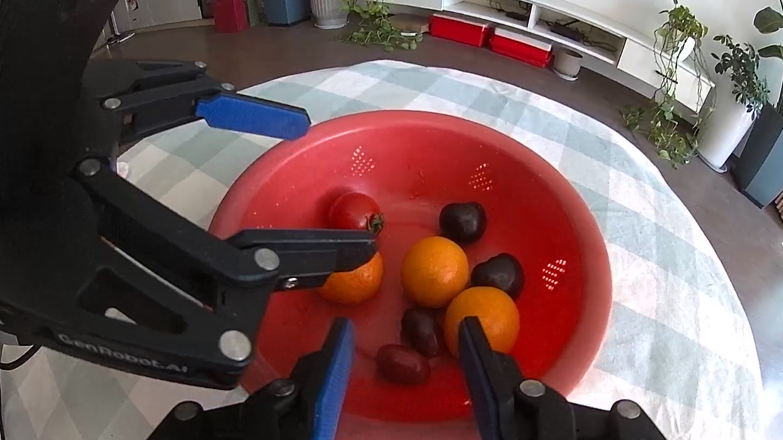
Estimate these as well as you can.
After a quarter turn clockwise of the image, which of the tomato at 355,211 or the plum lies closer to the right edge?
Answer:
the tomato
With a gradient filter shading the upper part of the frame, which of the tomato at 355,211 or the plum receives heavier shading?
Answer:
the tomato
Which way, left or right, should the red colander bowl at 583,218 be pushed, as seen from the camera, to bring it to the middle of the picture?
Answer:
left
